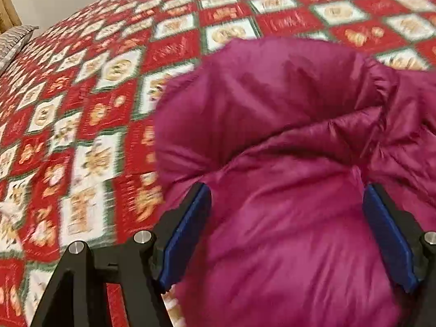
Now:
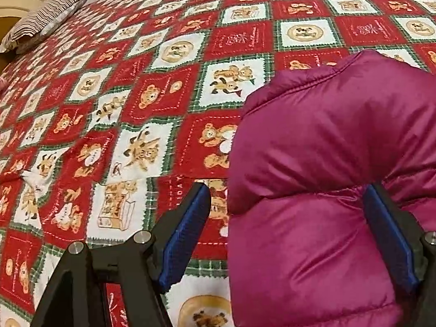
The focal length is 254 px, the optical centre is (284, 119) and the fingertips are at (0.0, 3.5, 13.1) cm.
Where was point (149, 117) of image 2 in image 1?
[99, 131]
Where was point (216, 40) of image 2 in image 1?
[151, 54]
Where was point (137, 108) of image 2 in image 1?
[89, 126]
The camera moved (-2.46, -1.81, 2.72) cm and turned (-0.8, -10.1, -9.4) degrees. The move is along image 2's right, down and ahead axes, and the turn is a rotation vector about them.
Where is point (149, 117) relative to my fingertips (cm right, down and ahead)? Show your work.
In image 1: (99, 131)
Lens distortion: too large to triangulate
Depth by eye ~ 23.0 cm
Right of the camera ~ -13.6 cm
Down from the camera ~ -0.2 cm
Offset = (right, down, depth) - fingertips = (-13.6, -0.2, 23.0) - (0.0, 3.5, 13.1) = (-13.6, -3.7, 9.9) cm
Would the fingertips close on that exact spot? no
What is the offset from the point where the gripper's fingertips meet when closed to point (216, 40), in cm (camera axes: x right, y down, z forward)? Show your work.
In image 1: (151, 54)
Lens distortion: too large to triangulate
Depth by eye ~ 32.0 cm
Right of the camera ~ -9.2 cm
Down from the camera ~ -10.5 cm
Offset = (right, down, depth) - fingertips = (-9.2, -10.5, 32.0) - (0.0, 3.5, 13.1) = (-9.2, -14.0, 18.9) cm
Would the fingertips close on that exact spot? no
